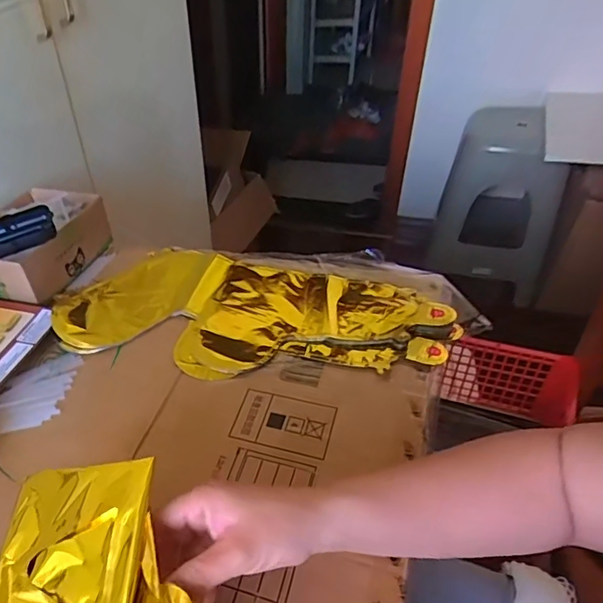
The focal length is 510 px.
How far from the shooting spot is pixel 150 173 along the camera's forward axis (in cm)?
138.3

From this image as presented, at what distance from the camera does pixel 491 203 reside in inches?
83.88

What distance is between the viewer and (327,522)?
0.313m

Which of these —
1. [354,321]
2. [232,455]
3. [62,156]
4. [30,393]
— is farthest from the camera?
[62,156]

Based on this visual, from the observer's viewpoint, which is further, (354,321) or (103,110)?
(103,110)

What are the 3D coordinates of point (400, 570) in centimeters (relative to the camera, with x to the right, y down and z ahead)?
(7.5, 20.5, 37.0)

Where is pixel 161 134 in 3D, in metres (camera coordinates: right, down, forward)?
(-0.362, -0.401, 1.342)

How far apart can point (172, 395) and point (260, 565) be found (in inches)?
9.40

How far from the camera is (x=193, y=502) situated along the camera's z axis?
1.005ft

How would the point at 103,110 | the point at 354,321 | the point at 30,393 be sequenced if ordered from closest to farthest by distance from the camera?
the point at 30,393 < the point at 354,321 < the point at 103,110

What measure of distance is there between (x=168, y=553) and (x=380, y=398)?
0.897 ft

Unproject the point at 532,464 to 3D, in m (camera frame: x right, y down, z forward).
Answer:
(0.158, 0.118, 0.373)

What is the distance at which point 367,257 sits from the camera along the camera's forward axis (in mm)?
776

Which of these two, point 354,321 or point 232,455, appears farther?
point 354,321

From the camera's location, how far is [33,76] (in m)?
0.794

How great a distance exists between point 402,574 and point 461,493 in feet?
0.266

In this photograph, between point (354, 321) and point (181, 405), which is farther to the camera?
point (354, 321)

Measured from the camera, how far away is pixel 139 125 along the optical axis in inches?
51.28

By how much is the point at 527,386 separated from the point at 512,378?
0.096 feet

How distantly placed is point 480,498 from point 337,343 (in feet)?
0.832

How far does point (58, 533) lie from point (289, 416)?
24.5 centimetres

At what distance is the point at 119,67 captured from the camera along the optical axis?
118.5 centimetres

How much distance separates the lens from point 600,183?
6.277 ft
